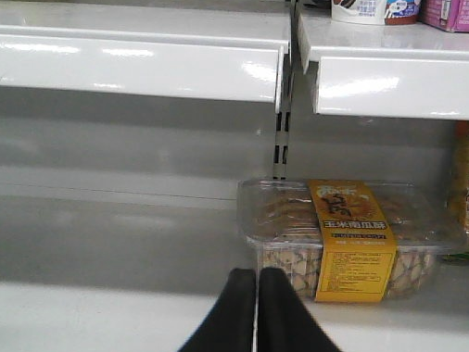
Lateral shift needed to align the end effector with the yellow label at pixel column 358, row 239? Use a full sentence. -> For the fingers to line up with the yellow label at pixel column 358, row 239, the hand should shift 104 millimetres to the right.
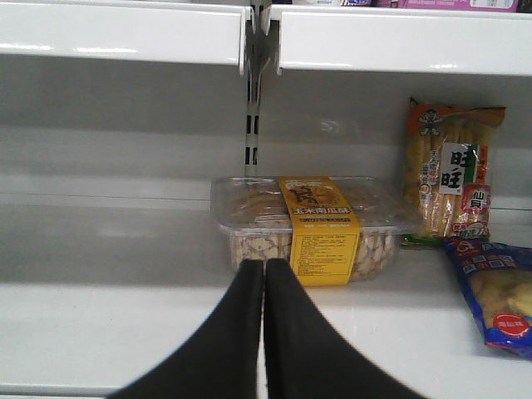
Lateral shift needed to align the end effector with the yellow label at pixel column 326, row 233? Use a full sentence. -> For the fingers to line up with the yellow label at pixel column 326, row 233, the hand should shift 68 millimetres to the right.
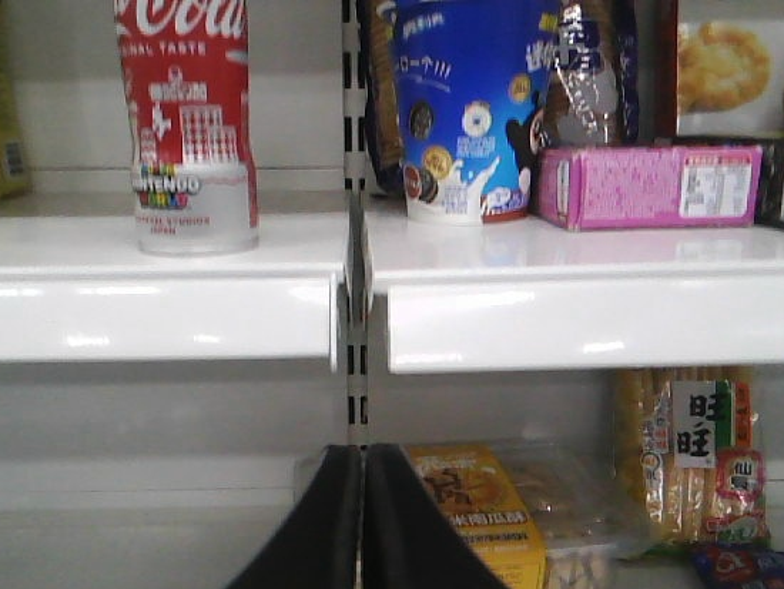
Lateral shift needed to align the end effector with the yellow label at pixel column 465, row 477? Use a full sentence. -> For the fingers to line up with the yellow label at pixel column 465, row 477, the hand should shift 81 millimetres to the right.
